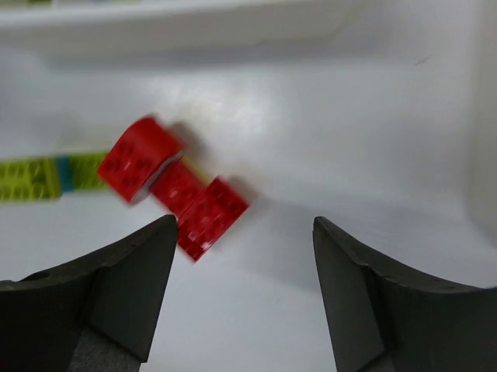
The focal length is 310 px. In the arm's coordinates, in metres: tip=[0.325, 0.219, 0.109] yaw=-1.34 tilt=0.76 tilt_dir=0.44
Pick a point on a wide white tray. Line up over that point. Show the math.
Wide white tray: pixel (347, 128)
Going straight down, the gripper lands at: (270, 193)
Error right in the picture: about 0.055 m
Error up in the picture: about 0.050 m
Picture right, in the arm's axes = (cos(yaw), sin(yaw)) = (cos(-1.34), sin(-1.34)) = (0.229, -0.973)
Picture up, in the arm's axes = (-sin(yaw), cos(yaw)) = (0.973, 0.229)
Move = error right * picture right + error up * picture up = 0.055 * (0.229, -0.973) + 0.050 * (0.973, 0.229) = (0.061, -0.042) m
New position = tip + move = (0.325, 0.219) + (0.061, -0.042) = (0.386, 0.177) m
Distance to move = sqrt(0.061^2 + (-0.042)^2) = 0.074 m
Lined up to begin with (within 0.02 m)? 0.074 >= 0.02, so no
